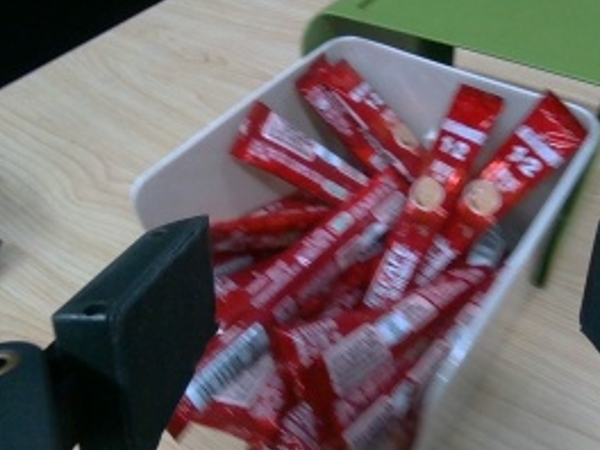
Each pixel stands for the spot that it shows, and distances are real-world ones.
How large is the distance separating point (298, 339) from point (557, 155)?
12.0cm

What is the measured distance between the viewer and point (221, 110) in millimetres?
418

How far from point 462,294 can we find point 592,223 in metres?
0.143

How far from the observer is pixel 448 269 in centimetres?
21.4

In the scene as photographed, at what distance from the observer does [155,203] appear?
8.01 inches

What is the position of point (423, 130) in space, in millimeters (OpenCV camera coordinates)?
(63, -48, 246)

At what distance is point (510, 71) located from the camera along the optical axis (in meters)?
0.400

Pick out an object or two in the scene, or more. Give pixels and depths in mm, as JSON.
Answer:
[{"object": "white open box", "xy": [198, 169], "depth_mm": 212}]

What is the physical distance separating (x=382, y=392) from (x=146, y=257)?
104mm

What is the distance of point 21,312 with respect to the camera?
1.008ft

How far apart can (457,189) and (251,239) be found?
9.1 cm

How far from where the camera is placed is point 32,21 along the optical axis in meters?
0.704

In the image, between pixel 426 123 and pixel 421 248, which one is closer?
pixel 421 248

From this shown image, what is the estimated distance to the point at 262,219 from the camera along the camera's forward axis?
0.712 feet

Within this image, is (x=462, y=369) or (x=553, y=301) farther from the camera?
(x=553, y=301)

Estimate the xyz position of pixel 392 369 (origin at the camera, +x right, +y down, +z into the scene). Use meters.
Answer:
(0.032, 0.049, 0.165)

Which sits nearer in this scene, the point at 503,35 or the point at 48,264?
the point at 503,35

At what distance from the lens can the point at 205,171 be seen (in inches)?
8.45
